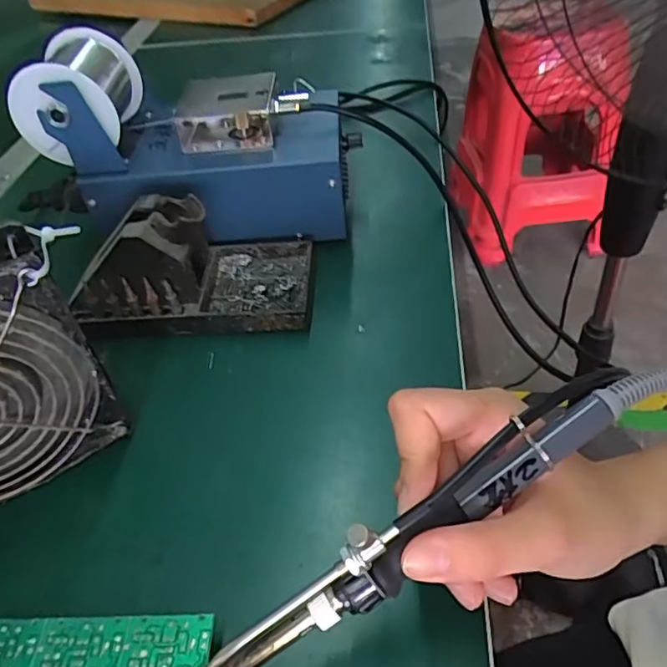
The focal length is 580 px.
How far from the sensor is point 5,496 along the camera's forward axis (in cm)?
29.4

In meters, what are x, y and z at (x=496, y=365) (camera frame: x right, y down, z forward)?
(0.369, 0.073, 1.318)

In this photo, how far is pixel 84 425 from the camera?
11.70 inches

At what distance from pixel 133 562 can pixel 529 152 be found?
1.70 meters

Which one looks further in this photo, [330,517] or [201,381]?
[201,381]

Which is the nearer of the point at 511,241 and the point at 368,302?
the point at 368,302

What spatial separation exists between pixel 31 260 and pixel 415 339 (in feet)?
0.71

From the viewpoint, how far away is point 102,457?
0.31m

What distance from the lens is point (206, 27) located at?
0.86 meters

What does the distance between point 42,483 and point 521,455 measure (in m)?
0.24

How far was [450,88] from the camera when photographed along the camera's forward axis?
8.459 feet

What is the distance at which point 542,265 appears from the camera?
158.3 centimetres

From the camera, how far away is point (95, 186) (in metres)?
0.39

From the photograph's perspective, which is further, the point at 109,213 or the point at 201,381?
the point at 109,213

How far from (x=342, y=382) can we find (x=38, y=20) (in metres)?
1.10

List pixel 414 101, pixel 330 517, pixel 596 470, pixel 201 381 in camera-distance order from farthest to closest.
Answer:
pixel 414 101 > pixel 201 381 > pixel 330 517 > pixel 596 470

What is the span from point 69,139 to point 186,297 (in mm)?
130

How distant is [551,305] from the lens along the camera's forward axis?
1.62m

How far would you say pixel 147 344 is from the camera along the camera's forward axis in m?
0.37

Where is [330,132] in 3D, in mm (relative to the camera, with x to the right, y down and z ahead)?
(-2, -139, 401)

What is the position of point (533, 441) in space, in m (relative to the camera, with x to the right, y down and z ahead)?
(0.072, 0.039, 0.209)

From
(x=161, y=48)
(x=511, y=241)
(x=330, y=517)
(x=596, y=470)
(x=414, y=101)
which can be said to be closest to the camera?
(x=596, y=470)

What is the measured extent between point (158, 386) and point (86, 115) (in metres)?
0.18
